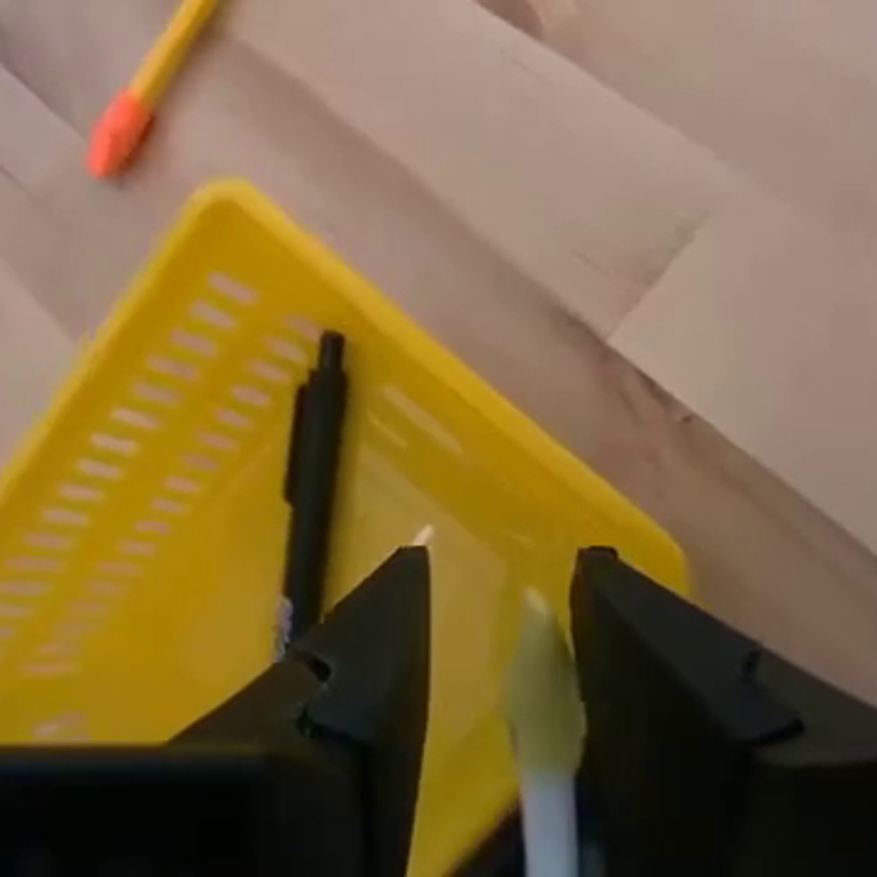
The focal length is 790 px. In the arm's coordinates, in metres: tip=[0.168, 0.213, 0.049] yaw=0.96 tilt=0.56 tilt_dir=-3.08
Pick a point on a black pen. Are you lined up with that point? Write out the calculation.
Black pen: pixel (310, 476)
Going straight down, the gripper lands at: (595, 549)
Error right in the picture ≈ -0.066 m
Error up in the picture ≈ 0.016 m
Picture right, in the arm's axes = (cos(yaw), sin(yaw)) = (cos(0.96), sin(0.96)) = (0.574, 0.819)
Picture up, in the arm's axes = (-sin(yaw), cos(yaw)) = (-0.819, 0.574)
Move = error right · picture right + error up · picture up = -0.066 · (0.574, 0.819) + 0.016 · (-0.819, 0.574) = (-0.051, -0.045) m
Target = tip + move = (0.168, 0.213) + (-0.051, -0.045) = (0.117, 0.168) m
Length of the move = √((-0.051)² + (-0.045)²) = 0.068 m
Lined up (within 0.02 m)? 0.068 ≥ 0.02, so no
